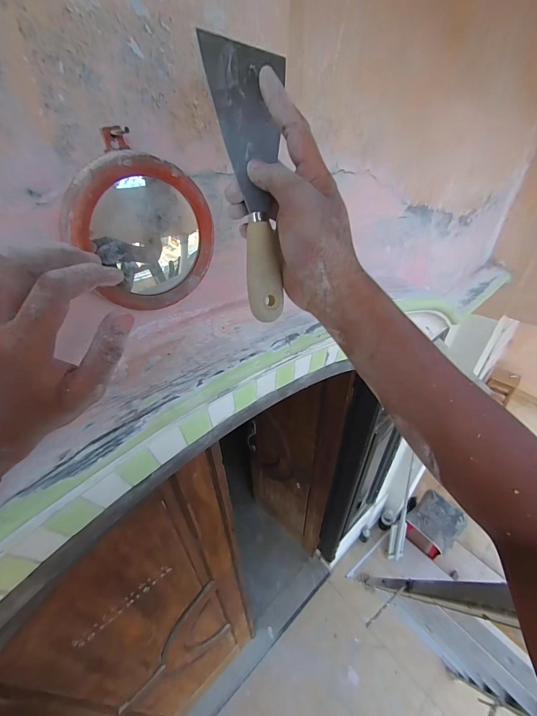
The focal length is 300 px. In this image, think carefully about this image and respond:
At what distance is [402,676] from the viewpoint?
1.902 meters

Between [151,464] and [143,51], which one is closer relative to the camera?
[143,51]

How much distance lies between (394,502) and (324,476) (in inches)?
45.77

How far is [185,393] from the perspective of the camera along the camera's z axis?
0.316m

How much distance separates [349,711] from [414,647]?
0.541 metres

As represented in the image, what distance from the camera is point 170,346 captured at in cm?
35.6

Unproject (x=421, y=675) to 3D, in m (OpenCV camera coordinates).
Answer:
(0.940, 1.956, 1.872)

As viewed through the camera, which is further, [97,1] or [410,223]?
[410,223]

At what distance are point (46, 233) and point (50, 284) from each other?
0.369 feet

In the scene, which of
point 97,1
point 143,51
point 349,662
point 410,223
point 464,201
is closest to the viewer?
point 97,1

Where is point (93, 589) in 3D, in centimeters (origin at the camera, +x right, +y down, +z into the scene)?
(-38.8, 51.2, 67.3)

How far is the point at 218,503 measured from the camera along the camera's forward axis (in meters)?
0.860

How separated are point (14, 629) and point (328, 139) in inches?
39.09

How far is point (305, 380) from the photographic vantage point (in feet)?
2.239

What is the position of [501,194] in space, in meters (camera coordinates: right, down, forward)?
(0.763, -0.536, 0.997)

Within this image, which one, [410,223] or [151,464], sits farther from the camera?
[410,223]

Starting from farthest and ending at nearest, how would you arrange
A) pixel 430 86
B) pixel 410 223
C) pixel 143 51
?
pixel 410 223
pixel 430 86
pixel 143 51

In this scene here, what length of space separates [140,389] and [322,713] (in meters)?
2.644

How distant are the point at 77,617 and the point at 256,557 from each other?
7.001 ft

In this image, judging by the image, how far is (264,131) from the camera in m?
0.245

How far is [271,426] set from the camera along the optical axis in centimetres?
192.4

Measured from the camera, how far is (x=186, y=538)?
0.851m

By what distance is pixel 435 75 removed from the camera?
49.9 cm
